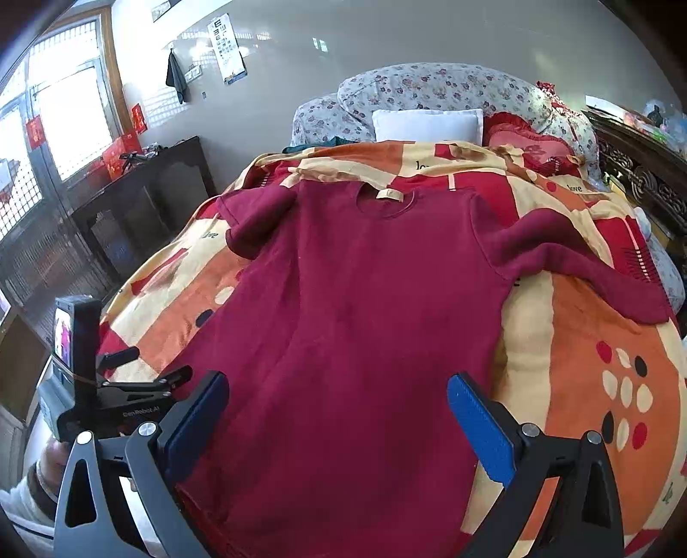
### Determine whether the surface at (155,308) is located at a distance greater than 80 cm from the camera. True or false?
False.

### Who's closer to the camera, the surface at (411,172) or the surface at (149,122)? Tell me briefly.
the surface at (411,172)

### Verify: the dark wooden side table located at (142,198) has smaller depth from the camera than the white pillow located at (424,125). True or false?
False.

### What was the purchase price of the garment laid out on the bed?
The photo cannot show its price.

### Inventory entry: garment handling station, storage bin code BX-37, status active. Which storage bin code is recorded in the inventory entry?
BX-37

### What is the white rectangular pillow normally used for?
It is normally used to support the head while a person rests or sleeps.

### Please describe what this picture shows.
A long dark red garment lies spread on a bed with a colourful patterned cover, with black gripper jaws in the foreground and a glossy wall behind.

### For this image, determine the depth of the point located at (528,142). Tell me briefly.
It's roughly 61.9 cm from the lens.

